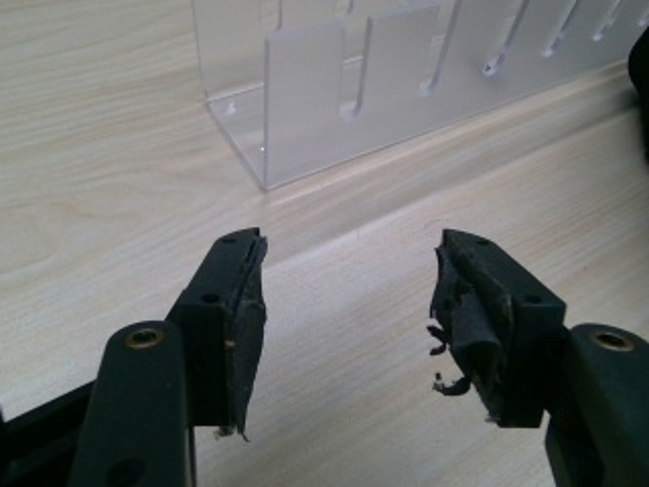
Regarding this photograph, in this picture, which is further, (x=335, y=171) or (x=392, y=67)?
(x=335, y=171)

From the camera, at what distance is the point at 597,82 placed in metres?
0.260

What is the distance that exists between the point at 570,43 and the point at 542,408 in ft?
0.684

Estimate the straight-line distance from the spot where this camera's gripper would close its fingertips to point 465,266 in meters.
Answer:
0.030

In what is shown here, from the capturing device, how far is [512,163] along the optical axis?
214 mm

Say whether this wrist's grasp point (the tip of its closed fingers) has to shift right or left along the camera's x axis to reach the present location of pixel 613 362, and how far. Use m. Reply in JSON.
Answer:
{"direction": "right", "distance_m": 0.035}

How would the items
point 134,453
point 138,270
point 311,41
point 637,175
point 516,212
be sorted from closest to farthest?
1. point 134,453
2. point 311,41
3. point 138,270
4. point 516,212
5. point 637,175

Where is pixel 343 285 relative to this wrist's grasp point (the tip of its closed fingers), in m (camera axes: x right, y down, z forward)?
(0.000, 0.008, 0.052)

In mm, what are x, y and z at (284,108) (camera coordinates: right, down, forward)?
(-14, -47, 154)

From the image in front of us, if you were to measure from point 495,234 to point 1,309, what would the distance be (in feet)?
0.619

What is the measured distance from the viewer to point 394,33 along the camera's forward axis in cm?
15.4

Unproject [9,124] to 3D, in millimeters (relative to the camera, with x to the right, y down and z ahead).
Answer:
(-141, -53, 192)

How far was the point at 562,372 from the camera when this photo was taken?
0.073 meters

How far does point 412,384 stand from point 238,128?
0.444 ft

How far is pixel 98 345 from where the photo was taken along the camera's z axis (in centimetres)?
14.2

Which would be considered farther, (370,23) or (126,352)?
(370,23)

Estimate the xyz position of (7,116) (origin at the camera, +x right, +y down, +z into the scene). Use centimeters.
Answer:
(-14.4, -5.8, 19.5)

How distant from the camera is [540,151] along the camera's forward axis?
22.1 cm

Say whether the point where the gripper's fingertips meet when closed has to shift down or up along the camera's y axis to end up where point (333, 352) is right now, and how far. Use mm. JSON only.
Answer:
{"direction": "down", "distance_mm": 29}

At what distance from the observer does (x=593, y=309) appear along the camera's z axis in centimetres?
17.2

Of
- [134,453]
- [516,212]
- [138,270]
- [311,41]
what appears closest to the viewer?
[134,453]

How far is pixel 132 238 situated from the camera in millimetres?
166

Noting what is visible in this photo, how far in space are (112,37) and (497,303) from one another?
0.815 ft

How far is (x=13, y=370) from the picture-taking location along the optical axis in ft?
0.442

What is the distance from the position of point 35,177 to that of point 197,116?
0.243ft

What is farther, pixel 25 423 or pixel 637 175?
pixel 637 175
